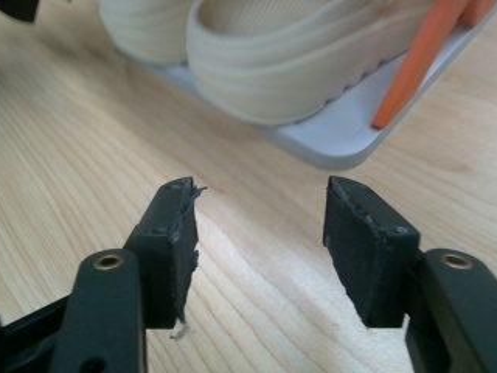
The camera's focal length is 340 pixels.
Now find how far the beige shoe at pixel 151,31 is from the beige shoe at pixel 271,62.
~100 mm

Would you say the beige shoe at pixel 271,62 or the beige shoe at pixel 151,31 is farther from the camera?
The beige shoe at pixel 151,31

